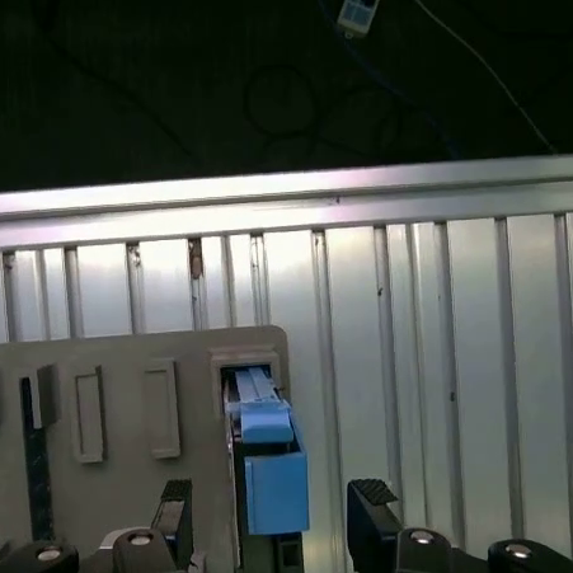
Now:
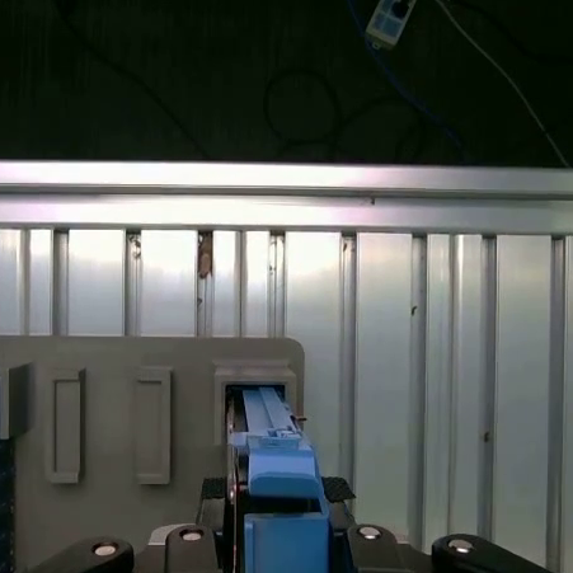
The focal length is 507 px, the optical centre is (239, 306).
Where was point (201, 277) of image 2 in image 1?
[194, 278]
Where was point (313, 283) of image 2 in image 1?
[291, 276]
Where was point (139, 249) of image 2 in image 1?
[138, 258]
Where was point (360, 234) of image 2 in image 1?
[328, 230]
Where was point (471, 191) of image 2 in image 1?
[422, 184]
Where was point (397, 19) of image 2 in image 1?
[366, 8]
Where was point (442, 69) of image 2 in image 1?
[414, 53]
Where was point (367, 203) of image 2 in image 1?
[333, 202]
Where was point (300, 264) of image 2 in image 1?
[278, 260]
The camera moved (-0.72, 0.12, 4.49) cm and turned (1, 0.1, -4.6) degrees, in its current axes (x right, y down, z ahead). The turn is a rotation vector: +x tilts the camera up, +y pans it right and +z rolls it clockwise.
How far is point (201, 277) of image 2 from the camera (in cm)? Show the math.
In image 1: (194, 278)
Lens distortion: small
With the camera's turn undone = (194, 278) rotated by (-1, -0.1, 4.6) degrees = (195, 283)
Shift in x = 195 - 201 = -6 px, too small to triangulate
Estimated depth: about 28.5 cm
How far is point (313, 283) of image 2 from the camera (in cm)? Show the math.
In image 1: (291, 276)
Lens distortion: small
With the camera's turn undone = (291, 276) rotated by (-1, -0.1, 4.6) degrees = (292, 289)
Shift in x = 292 - 313 = -21 px
Pixels from centre = 292 - 239 = 53 px
Depth = (focal length * move right - pixels from centre * move ahead) / shift = (507 * (-0.72) - 53 * 4.49) / (-21) = (-365.04 - 237.97) / (-21) = -603.01 / (-21) = 28.7 cm
